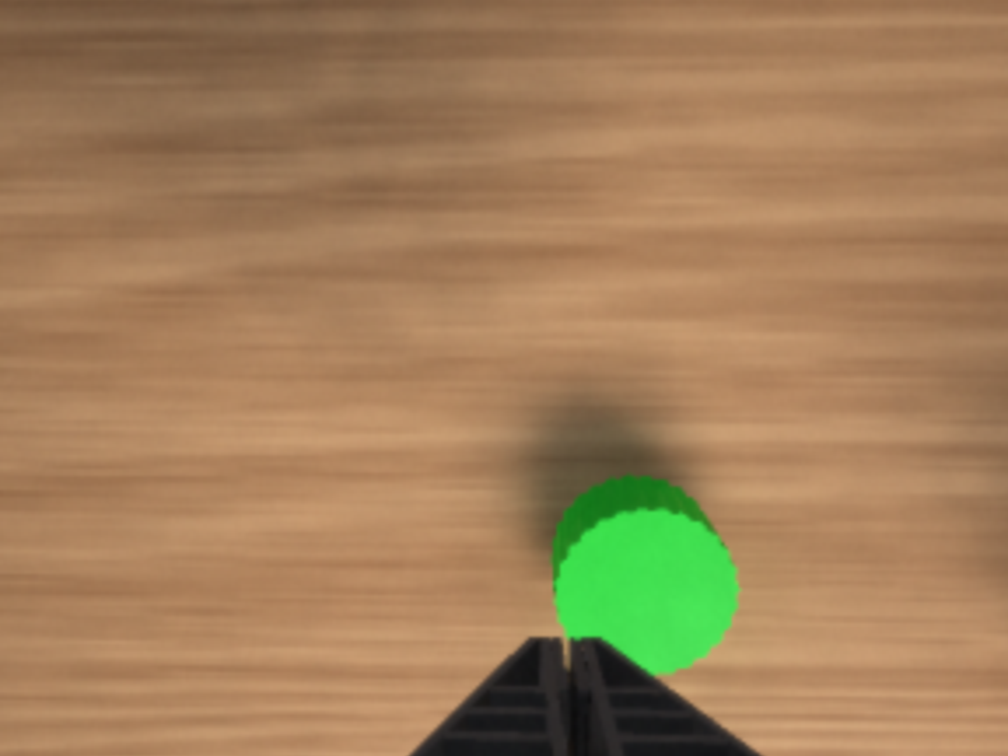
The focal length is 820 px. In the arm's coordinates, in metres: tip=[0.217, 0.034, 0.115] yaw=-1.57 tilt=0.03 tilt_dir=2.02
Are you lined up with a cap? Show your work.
Cap: at (642, 572)
Spot straight below the gripper: (552, 531)
Gap right in the picture ~ 0.018 m
Gap up in the picture ~ 0.000 m
Picture right, in the arm's axes = (cos(yaw), sin(yaw)) = (cos(-1.57), sin(-1.57)) = (0.001, -1.000)
Picture up, in the arm's axes = (-sin(yaw), cos(yaw)) = (1.000, 0.001)
Move = gap right * picture right + gap up * picture up = 0.018 * (0.001, -1.000) + 0.000 * (1.000, 0.001) = (0.000, -0.018) m
Target = tip + move = (0.217, 0.034) + (0.000, -0.018) = (0.217, 0.016) m
Length of the move = sqrt(0.000**2 + (-0.018)**2) = 0.018 m
Lined up (within 0.02 m)? 0.018 < 0.02, so yes
